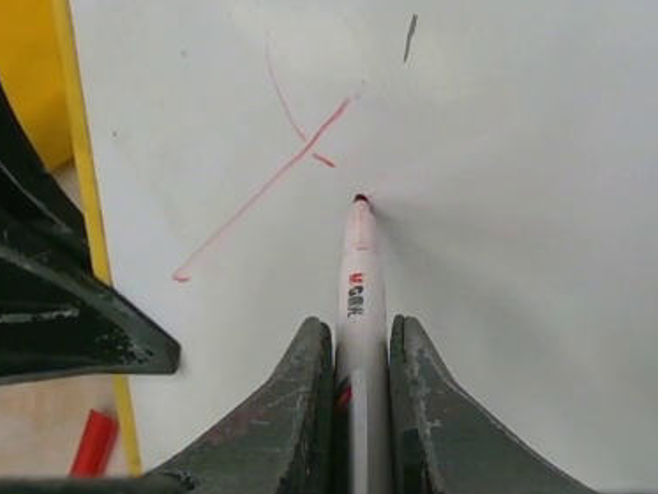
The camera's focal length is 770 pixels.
| the surface at (590, 150) to the surface at (309, 293) dist | 9cm |
| the surface at (196, 468) range from camera | 8cm |
| sensor-to-surface at (574, 359) distance | 20cm |
| depth order the surface at (441, 403) vs the surface at (309, 293) - farther | the surface at (309, 293) |
| the surface at (258, 327) range from camera | 24cm |
| the surface at (67, 410) depth from viewpoint | 39cm |
| estimated depth of the surface at (590, 150) | 17cm |
| true distance the surface at (258, 327) to the surface at (196, 468) | 16cm |
